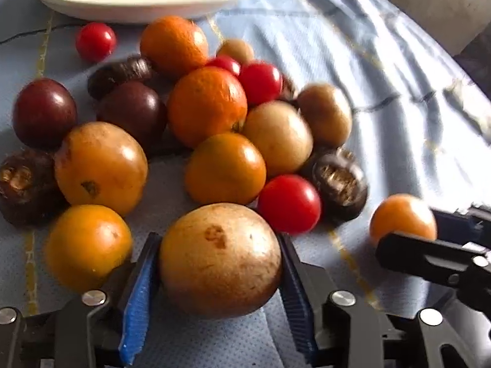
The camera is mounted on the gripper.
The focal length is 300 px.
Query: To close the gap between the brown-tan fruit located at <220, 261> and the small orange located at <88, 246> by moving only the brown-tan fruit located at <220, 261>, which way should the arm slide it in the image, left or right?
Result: Left
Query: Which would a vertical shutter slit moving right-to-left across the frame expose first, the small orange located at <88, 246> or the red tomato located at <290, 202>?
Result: The red tomato
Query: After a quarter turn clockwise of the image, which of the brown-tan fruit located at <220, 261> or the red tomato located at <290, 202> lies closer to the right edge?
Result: The red tomato
